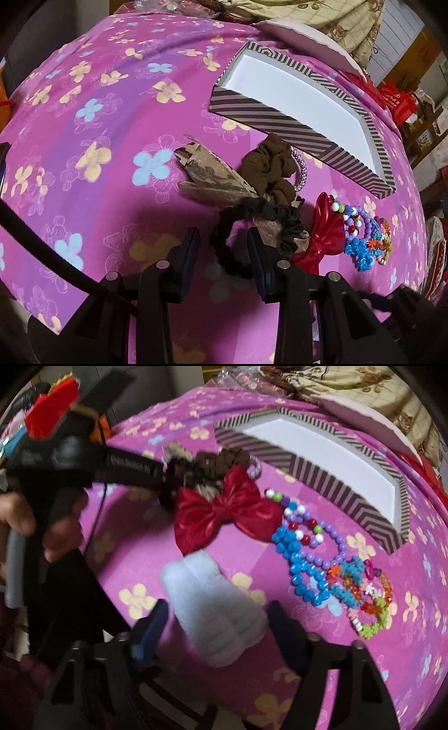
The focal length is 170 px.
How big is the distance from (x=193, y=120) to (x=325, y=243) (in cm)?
17.9

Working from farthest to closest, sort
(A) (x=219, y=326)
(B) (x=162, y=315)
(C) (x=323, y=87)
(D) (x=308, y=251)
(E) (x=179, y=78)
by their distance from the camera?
1. (C) (x=323, y=87)
2. (E) (x=179, y=78)
3. (D) (x=308, y=251)
4. (A) (x=219, y=326)
5. (B) (x=162, y=315)

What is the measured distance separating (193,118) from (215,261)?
14.2 centimetres

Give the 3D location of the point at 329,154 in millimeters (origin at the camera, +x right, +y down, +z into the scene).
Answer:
(130, -41, 181)

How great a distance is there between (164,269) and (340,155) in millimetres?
214

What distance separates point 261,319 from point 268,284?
0.257ft

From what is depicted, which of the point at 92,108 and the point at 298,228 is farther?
the point at 92,108

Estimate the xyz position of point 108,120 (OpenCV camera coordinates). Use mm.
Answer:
(-127, -74, 146)

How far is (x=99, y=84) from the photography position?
0.526 feet

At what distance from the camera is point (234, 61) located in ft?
0.66

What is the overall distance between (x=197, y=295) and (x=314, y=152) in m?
0.20

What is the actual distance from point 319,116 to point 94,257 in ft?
1.15

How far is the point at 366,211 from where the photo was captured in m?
0.19

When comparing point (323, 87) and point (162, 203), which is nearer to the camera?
point (162, 203)

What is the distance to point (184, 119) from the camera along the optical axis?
0.17 metres

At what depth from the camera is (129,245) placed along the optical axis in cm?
11.1

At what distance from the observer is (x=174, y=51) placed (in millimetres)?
229

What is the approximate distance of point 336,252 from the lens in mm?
142

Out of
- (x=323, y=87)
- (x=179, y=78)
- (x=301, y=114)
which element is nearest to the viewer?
(x=179, y=78)

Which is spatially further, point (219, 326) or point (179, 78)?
point (179, 78)

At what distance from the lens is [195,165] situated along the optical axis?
10.4 cm

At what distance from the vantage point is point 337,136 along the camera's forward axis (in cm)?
23.7

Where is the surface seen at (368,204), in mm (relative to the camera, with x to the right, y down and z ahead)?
(226, 26, 200)
